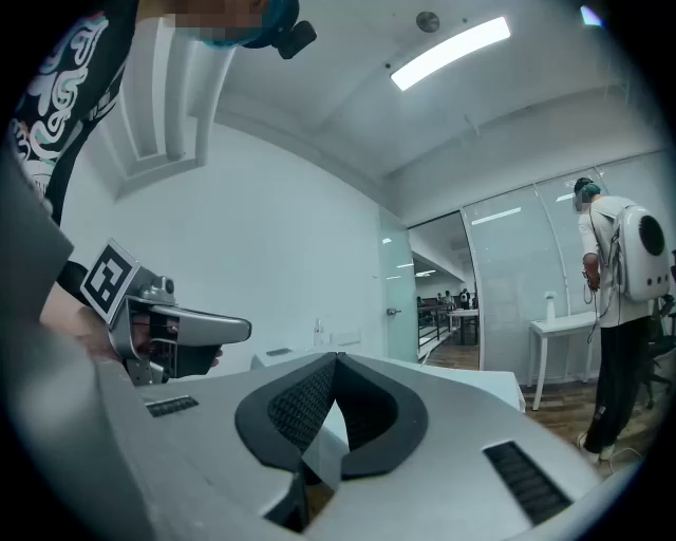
Is point (390, 188) more distant from the camera than 6 m? Answer yes or no.
no
Measure point (361, 260) to point (308, 149), straight line.
around 1.56 m
how far away is point (435, 311) from the camera in this shot
around 3.60 m
